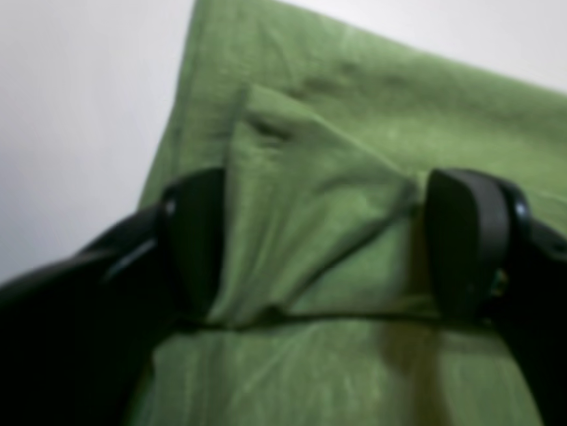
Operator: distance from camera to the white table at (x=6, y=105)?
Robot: Depth: 0.120 meters.
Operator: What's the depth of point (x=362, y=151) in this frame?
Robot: Roughly 0.107 meters from the viewpoint.
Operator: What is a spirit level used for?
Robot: A spirit level is used to check whether a surface is perfectly horizontal or vertical.
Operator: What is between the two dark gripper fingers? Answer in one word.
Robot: Fabric
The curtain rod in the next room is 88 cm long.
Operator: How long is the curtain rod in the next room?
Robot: 88 cm
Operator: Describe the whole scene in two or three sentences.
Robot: A piece of green cloth lies on a plain, pale surface, with a fold bunched up in the middle. Two black gripper fingers reach in from the left and right sides, one on each side of the fold. The picture is somewhat blurry.
